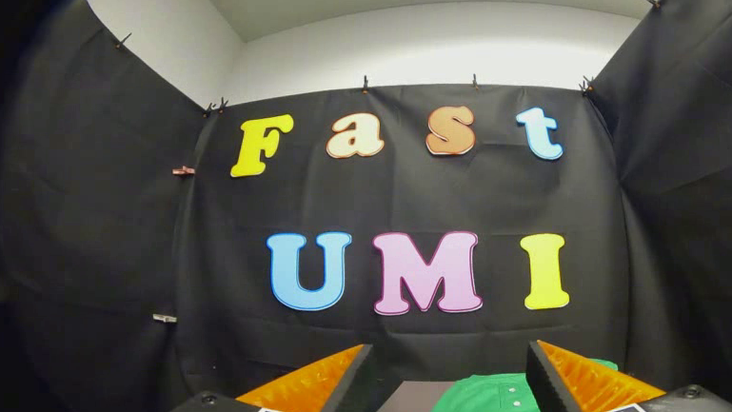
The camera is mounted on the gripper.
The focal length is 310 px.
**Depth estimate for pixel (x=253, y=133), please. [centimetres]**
137.9 cm.

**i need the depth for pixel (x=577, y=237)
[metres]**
0.865 m.

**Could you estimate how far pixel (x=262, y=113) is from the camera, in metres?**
1.433 m.

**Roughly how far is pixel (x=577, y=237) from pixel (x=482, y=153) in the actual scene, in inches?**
20.0 in.

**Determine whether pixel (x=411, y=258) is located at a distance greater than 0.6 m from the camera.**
Yes.

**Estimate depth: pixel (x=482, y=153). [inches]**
44.0 in.

